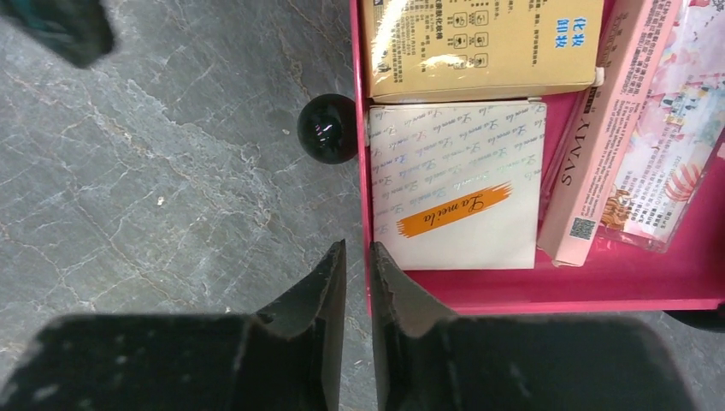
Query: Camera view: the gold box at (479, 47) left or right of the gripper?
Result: For the gold box at (479, 47), it's right.
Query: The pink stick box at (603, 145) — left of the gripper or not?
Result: no
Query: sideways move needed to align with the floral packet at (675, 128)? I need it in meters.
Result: Around 0.138 meters to the right.
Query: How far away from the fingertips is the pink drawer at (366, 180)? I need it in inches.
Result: Distance is 1.1 inches.
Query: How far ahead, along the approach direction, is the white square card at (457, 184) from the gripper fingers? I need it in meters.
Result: Around 0.033 meters to go.
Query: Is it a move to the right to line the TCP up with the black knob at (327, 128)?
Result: no
